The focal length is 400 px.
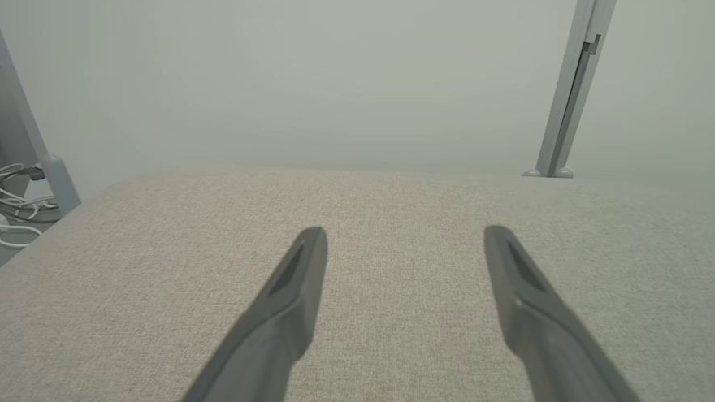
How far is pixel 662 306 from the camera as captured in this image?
0.894ft

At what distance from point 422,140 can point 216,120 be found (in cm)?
38.8

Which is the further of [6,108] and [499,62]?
[6,108]

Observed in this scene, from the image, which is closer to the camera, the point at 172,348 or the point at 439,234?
the point at 172,348

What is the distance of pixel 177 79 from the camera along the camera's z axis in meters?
0.748

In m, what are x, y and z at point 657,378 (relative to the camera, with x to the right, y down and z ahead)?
(0.193, 0.115, 0.225)

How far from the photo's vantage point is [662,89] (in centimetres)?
67.7

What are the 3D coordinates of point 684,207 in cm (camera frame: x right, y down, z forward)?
(38.0, 0.7, 40.8)

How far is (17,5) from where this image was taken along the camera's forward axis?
0.704 m

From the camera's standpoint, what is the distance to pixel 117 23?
0.707m

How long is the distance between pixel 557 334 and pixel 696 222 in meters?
0.455

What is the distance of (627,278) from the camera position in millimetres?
300

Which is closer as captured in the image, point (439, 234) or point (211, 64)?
point (439, 234)

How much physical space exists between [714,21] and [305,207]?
2.550 ft

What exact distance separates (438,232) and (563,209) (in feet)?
0.497

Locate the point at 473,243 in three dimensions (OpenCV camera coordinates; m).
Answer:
(0.105, 0.038, 0.349)

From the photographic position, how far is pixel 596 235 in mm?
354

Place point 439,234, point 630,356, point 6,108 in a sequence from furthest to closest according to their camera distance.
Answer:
point 6,108
point 439,234
point 630,356

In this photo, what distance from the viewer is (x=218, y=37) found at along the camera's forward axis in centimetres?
70.6

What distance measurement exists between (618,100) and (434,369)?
71.2 centimetres

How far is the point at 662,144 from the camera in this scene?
0.730m

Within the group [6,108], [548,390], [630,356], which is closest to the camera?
[548,390]

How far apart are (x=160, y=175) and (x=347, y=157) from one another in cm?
36.3
